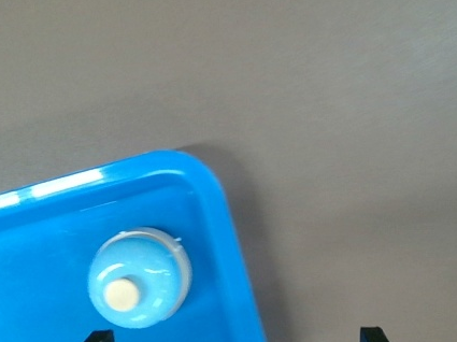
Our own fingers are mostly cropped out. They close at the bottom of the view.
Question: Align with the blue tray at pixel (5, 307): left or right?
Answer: Left

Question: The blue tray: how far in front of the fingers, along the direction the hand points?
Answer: Approx. 125 millimetres

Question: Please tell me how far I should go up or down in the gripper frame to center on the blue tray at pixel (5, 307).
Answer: 41 millimetres down

